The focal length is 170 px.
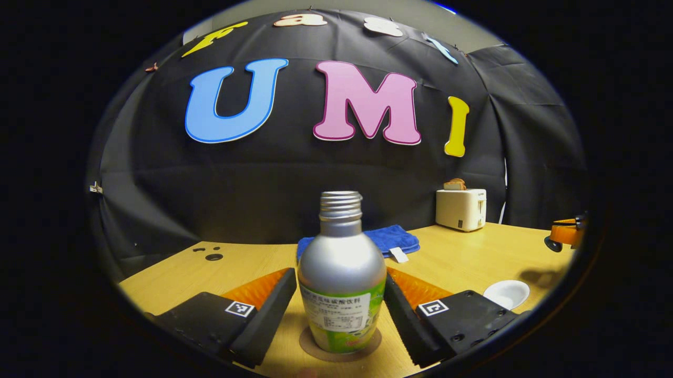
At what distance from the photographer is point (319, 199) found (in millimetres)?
470

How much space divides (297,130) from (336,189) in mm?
213

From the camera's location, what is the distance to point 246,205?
42.2 cm

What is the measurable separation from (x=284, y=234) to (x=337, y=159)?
0.969ft

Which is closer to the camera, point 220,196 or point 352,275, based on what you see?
point 352,275

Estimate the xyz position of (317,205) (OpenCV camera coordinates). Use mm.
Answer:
(-52, 45, 474)

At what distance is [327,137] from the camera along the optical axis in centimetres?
42.0

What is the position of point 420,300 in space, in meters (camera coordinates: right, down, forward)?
(0.056, 0.081, 0.077)

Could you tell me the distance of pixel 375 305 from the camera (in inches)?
3.67

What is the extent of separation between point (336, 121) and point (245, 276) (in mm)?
480

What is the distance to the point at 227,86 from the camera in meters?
0.312

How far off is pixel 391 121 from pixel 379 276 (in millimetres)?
484

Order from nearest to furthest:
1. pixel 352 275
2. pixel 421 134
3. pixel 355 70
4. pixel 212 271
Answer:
pixel 352 275
pixel 212 271
pixel 355 70
pixel 421 134

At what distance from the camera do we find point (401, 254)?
370 millimetres

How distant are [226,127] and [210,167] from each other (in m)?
0.131

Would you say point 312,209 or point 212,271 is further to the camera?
point 312,209

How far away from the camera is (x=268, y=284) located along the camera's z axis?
0.348 ft

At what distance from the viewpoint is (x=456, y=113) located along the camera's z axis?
0.491 m

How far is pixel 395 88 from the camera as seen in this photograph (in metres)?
0.421

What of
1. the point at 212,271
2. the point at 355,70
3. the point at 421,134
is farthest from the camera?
the point at 421,134

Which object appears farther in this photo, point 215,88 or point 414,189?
point 414,189

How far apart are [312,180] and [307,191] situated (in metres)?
0.039

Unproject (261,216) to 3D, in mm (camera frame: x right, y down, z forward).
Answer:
(-212, 80, 444)
